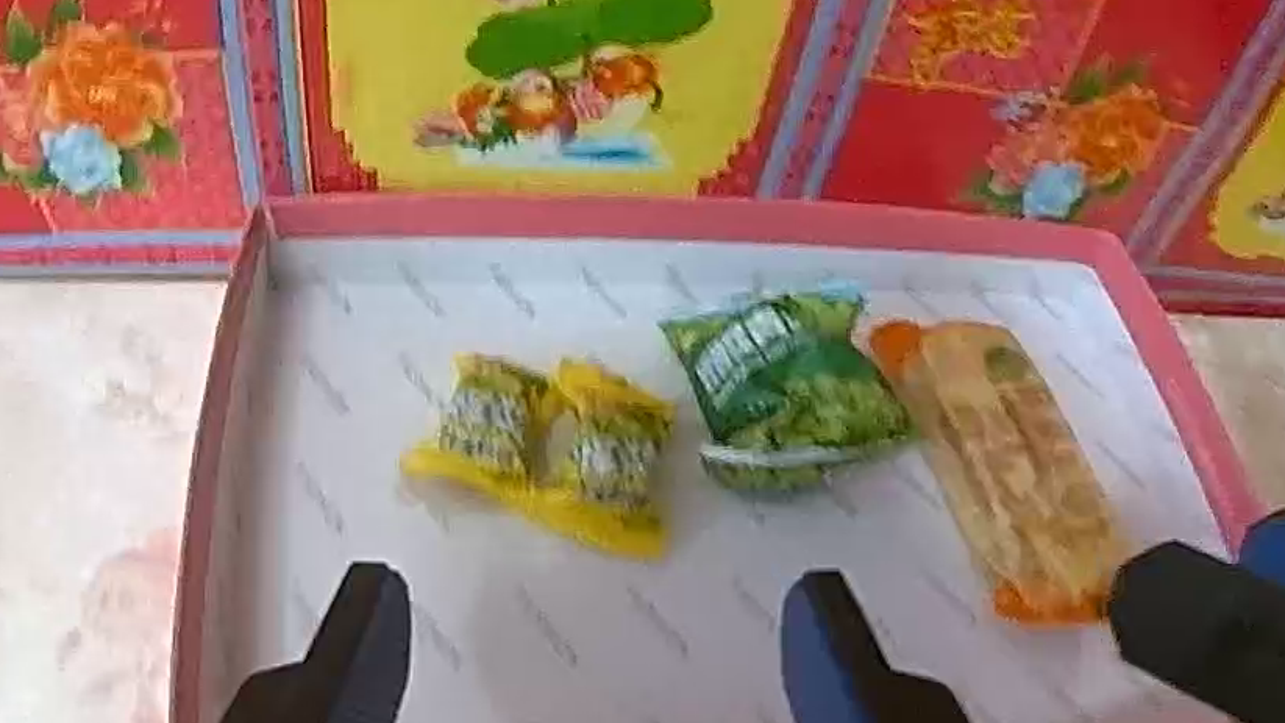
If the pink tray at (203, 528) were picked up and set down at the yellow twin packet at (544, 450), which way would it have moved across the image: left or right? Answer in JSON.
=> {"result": "right"}
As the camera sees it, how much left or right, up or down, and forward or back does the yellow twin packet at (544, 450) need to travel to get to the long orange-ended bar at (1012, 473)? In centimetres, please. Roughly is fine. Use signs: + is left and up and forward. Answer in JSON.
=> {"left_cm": -12, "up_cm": -1, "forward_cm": 0}
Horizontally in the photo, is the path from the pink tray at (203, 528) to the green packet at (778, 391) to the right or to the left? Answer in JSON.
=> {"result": "right"}
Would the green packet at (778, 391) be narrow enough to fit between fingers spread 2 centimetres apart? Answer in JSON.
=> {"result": false}
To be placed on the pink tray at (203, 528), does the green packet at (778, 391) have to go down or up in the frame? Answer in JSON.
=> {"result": "down"}
